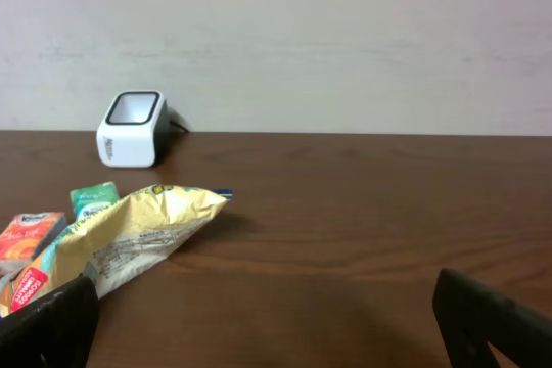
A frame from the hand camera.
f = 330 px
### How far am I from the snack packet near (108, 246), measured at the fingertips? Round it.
22 cm.

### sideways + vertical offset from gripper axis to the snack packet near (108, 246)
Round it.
Left by 13 cm, down by 9 cm.

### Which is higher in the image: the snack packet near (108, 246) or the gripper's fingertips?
The snack packet near (108, 246).

